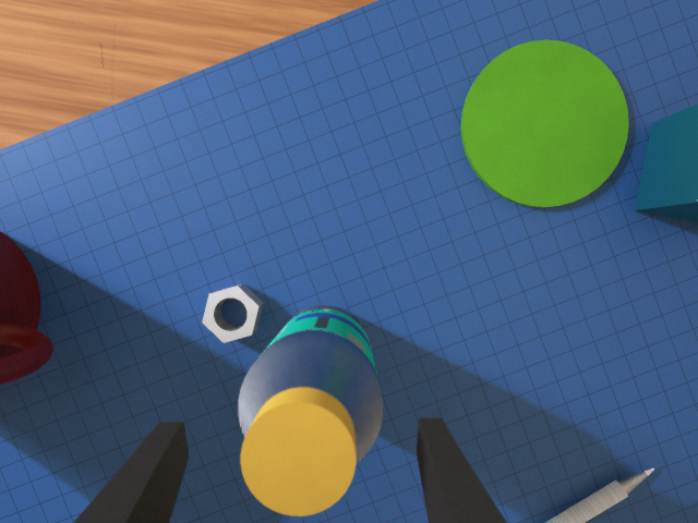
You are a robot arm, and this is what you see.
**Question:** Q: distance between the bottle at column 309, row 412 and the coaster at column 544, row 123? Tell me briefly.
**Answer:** I get 7.7 inches.

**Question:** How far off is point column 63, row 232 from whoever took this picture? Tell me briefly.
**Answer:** Depth: 9.6 inches.

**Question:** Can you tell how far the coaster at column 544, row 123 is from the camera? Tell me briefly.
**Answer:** About 9.4 inches.

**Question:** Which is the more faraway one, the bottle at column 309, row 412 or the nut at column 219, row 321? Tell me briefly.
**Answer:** The nut lies farther out.

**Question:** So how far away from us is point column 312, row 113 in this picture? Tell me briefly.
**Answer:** The camera is 9.5 inches from point column 312, row 113.

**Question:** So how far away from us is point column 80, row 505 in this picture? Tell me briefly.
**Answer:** I'd say 9.7 inches.

